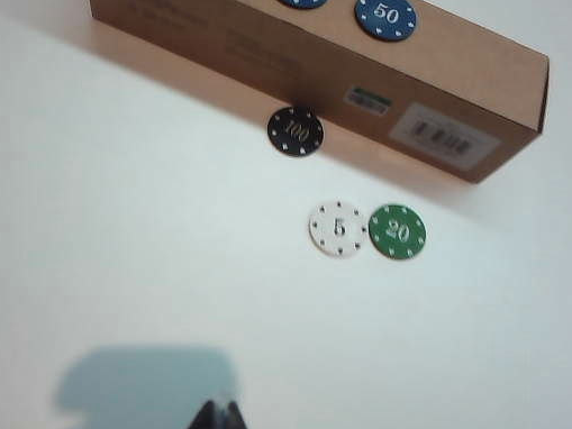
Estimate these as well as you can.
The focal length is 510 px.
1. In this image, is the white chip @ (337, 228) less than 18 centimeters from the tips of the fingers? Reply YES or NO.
NO
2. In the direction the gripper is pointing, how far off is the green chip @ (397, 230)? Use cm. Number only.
21.3
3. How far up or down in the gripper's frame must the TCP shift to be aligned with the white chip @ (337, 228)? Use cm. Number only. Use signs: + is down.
10.1
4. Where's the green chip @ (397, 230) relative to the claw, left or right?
right
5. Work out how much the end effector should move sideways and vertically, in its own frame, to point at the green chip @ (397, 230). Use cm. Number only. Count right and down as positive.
(8.8, 10.6)
